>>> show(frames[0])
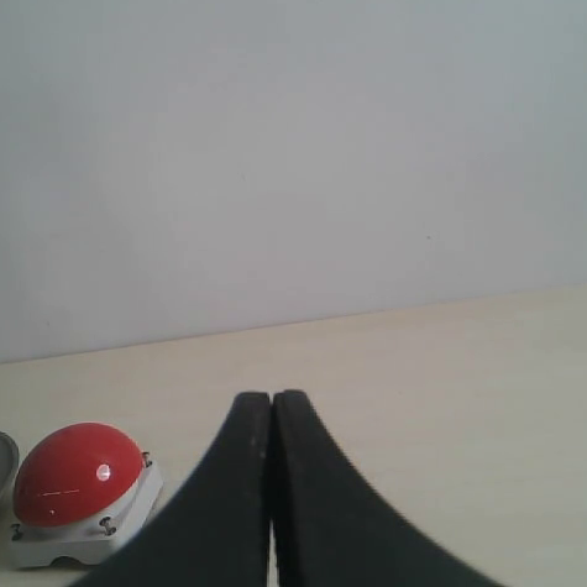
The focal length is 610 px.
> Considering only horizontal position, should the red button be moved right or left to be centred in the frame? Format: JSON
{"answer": "right"}
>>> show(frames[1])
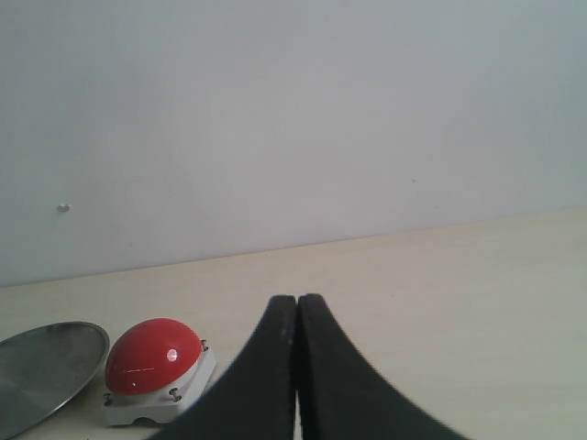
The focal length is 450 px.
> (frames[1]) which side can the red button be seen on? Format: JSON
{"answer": "left"}
